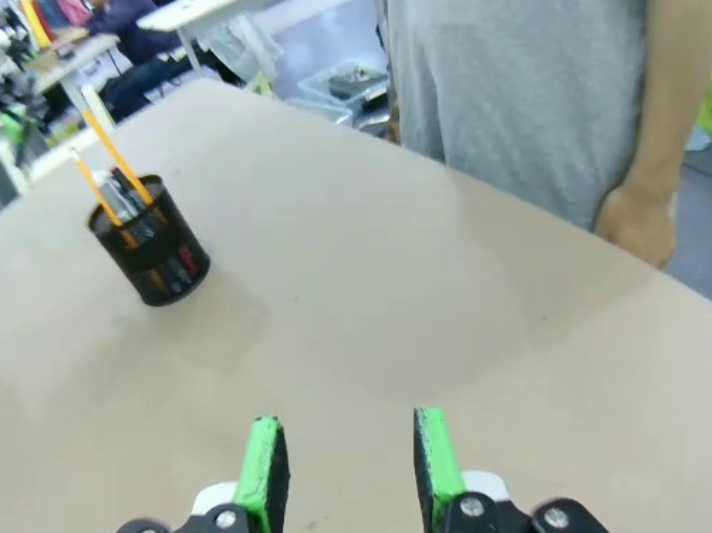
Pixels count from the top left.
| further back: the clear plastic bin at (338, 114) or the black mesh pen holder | clear plastic bin |
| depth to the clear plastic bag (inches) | 106.1 |
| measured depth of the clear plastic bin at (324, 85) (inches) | 97.2 |
